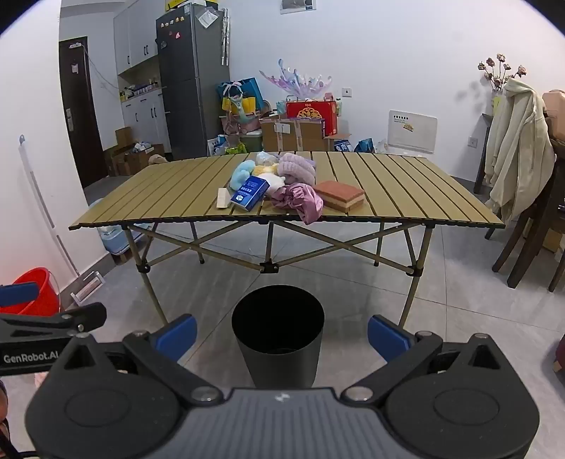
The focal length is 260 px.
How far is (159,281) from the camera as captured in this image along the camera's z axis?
1141mm

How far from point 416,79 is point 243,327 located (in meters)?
2.294

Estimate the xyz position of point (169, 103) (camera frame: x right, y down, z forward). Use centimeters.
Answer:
(-116.5, -155.0, 218.4)

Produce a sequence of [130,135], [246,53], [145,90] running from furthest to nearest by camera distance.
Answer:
1. [130,135]
2. [145,90]
3. [246,53]

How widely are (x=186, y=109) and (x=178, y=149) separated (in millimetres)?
467

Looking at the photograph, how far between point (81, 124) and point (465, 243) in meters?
4.142

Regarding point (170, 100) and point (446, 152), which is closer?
point (446, 152)

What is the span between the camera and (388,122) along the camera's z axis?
77.98 inches

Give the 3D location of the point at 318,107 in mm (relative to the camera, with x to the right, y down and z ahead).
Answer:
(271, -1134, 1783)

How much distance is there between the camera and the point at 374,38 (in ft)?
5.151

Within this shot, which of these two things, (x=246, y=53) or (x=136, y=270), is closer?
(x=136, y=270)

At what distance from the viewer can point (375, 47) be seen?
162.6 centimetres

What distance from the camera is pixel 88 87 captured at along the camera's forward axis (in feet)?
7.089

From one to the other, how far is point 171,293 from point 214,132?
1.895 m

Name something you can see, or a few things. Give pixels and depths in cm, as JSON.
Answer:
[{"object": "slatted tan folding table", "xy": [176, 197], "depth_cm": 65.4}]

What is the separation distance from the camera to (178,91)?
6.788ft

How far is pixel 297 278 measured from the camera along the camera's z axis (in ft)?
3.676

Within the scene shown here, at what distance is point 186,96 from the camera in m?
2.069
